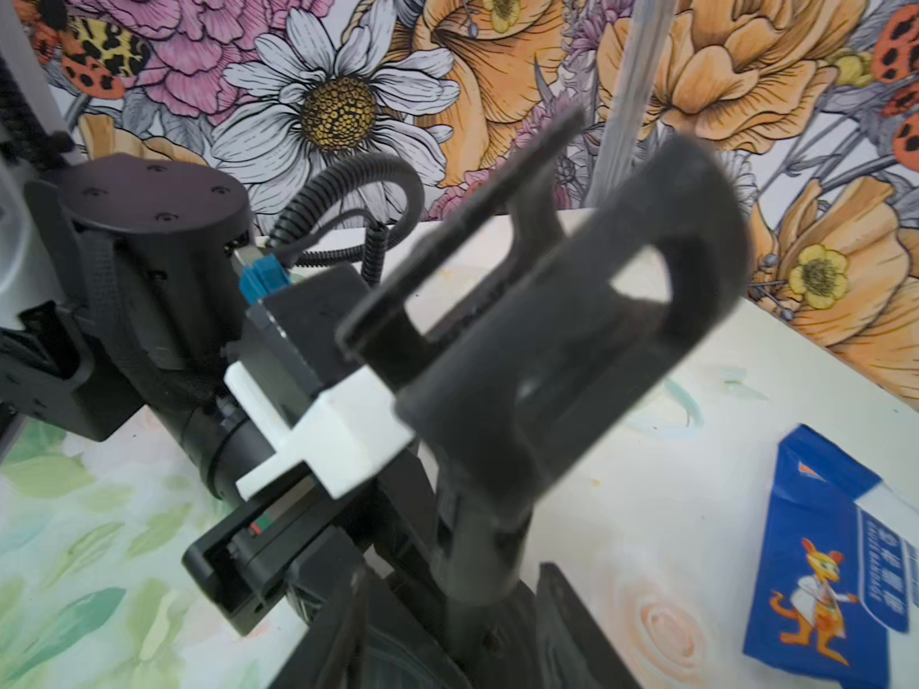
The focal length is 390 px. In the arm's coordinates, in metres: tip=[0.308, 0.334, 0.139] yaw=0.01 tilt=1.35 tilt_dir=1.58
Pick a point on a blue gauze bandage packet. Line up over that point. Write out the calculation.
Blue gauze bandage packet: at (830, 573)
Spot straight below the gripper: below the picture
Error right in the picture ≈ 0.199 m
Error up in the picture ≈ 0.051 m
Picture right, in the arm's axes = (cos(yaw), sin(yaw)) = (cos(0.01), sin(0.01)) = (1.000, 0.010)
Picture up, in the arm's axes = (-sin(yaw), cos(yaw)) = (-0.010, 1.000)
Move = error right · picture right + error up · picture up = 0.199 · (1.000, 0.010) + 0.051 · (-0.010, 1.000) = (0.198, 0.053) m
Goal = tip + move = (0.308, 0.334) + (0.198, 0.053) = (0.506, 0.387) m
Length of the move = √(0.198² + 0.053²) = 0.205 m
Lined up before the move (within 0.02 m)? 0.205 ≥ 0.02, so no
